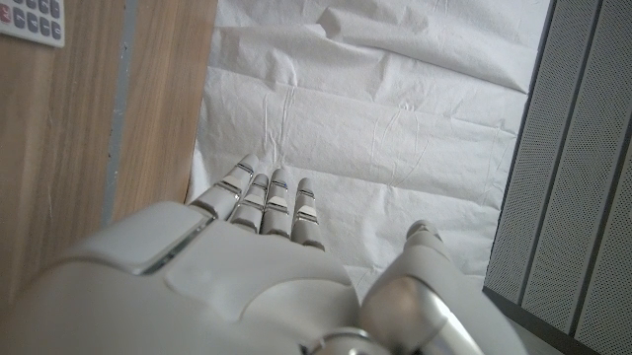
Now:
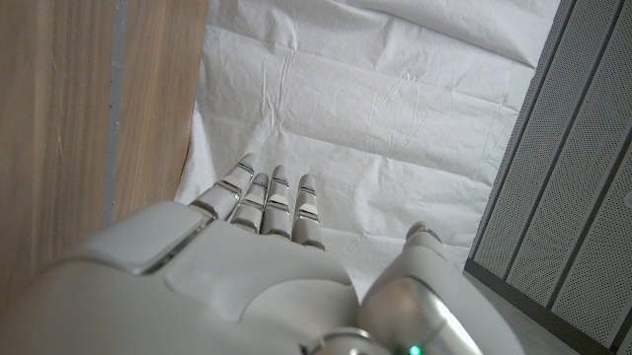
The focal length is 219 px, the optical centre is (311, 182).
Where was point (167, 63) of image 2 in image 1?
[169, 106]
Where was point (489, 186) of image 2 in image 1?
[496, 210]
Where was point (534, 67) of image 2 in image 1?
[526, 93]
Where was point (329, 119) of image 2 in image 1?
[332, 151]
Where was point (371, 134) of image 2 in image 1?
[375, 164]
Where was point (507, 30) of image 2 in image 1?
[496, 60]
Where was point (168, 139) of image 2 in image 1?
[168, 181]
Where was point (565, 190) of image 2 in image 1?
[568, 208]
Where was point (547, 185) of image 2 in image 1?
[549, 204]
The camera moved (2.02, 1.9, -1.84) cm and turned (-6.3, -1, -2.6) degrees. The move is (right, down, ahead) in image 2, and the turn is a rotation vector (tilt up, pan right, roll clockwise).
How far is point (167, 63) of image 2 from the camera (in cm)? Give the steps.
Same point in image 1: (169, 106)
Lens distortion: small, but non-square pixels can throw off triangulation
Estimated depth ≈ 35.0 cm
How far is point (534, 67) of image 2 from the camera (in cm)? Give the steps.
Same point in image 1: (526, 93)
Lens distortion: small, but non-square pixels can throw off triangulation
Estimated depth ≈ 60.8 cm
